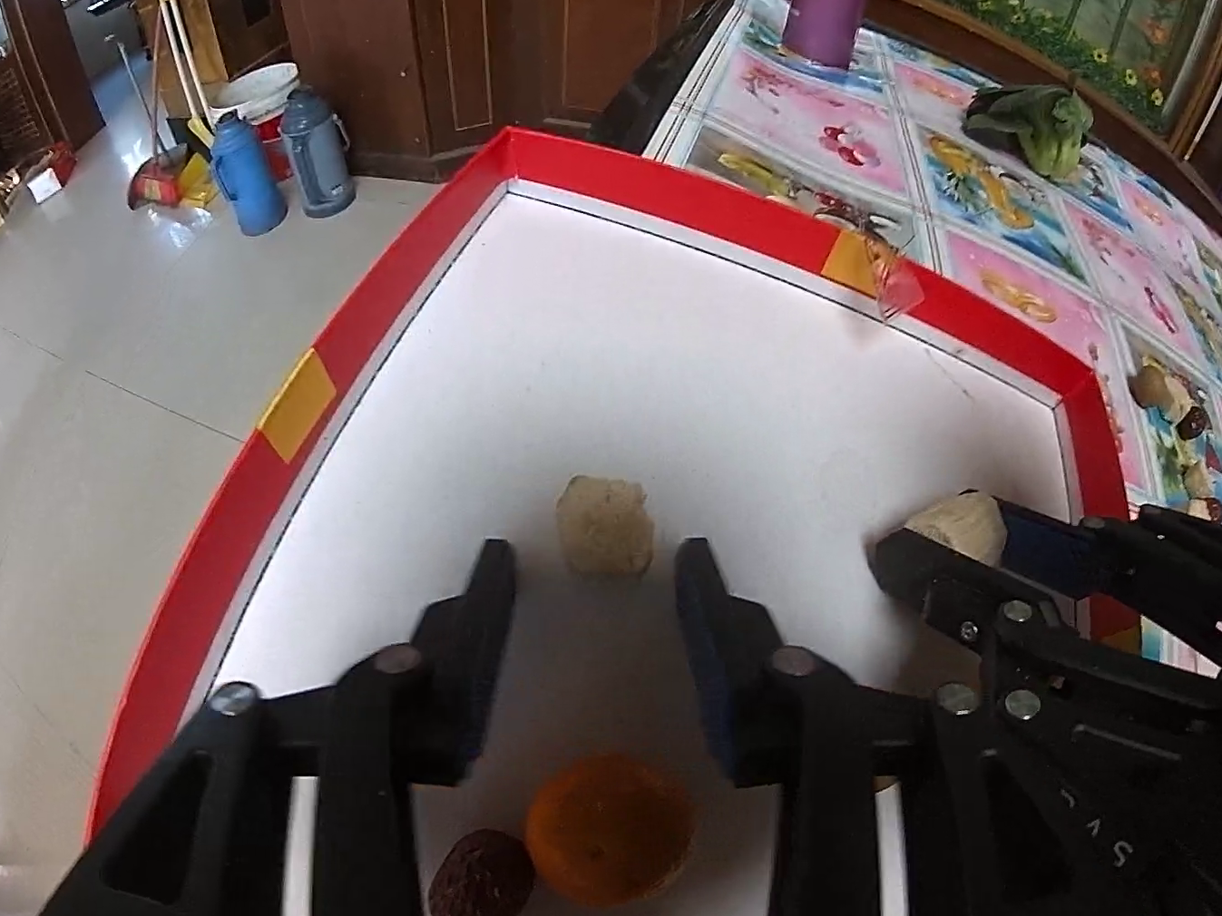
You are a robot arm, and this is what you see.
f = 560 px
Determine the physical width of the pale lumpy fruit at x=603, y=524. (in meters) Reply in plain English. Measured across, the pale lumpy fruit at x=603, y=524 comes to 0.02 m.
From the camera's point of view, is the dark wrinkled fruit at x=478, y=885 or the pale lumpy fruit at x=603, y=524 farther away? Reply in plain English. Between the dark wrinkled fruit at x=478, y=885 and the pale lumpy fruit at x=603, y=524, the one that lies farther from the camera is the pale lumpy fruit.
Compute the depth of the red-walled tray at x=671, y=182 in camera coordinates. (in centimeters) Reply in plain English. In this image, the depth of the red-walled tray at x=671, y=182 is roughly 18 cm.
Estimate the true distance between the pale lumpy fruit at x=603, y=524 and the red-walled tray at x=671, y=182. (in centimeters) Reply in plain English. From the pale lumpy fruit at x=603, y=524 to the red-walled tray at x=671, y=182 it is 12 cm.
